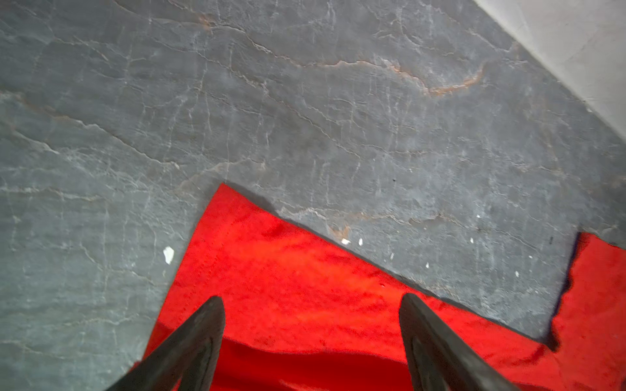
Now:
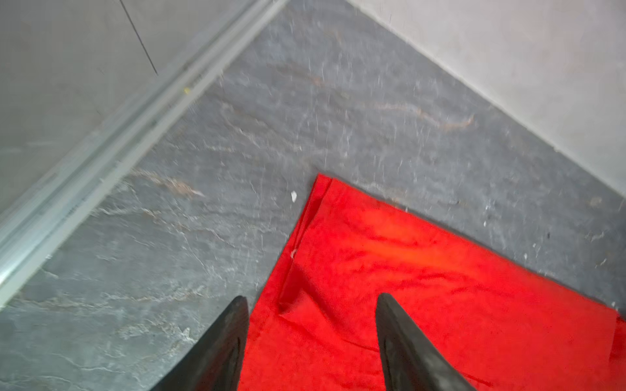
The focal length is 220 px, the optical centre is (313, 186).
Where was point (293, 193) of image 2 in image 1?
[168, 249]
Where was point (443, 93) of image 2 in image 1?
[441, 27]
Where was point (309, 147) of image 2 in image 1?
[195, 161]
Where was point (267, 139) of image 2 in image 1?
[108, 157]
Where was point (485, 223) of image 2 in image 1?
[473, 239]
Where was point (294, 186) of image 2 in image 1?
[169, 238]
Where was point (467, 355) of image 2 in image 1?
out of view
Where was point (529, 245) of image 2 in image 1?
[524, 258]
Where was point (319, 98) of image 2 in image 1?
[211, 60]
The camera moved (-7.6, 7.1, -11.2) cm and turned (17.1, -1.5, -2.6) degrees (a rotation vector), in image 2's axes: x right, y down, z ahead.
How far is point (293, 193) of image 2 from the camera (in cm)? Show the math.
In image 1: (168, 249)
Lens distortion: small
Without the rotation = (168, 249) rotated by (-17.1, 1.5, 2.6) degrees = (152, 319)
Disparity in x = 152 - 293 = -141 px
Pixels from centre = 152 - 313 = -161 px
Depth = (focal length · move right - pixels from centre · move ahead) / disparity = (220 · (-7.6) - (-161) · (-11.2)) / (-141) = (-1672 - 1803.2) / (-141) = -3475.2 / (-141) = 24.6 cm
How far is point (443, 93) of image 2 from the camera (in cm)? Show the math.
In image 1: (441, 27)
Lens distortion: small, but non-square pixels can throw off triangulation
Depth ≈ 35.8 cm
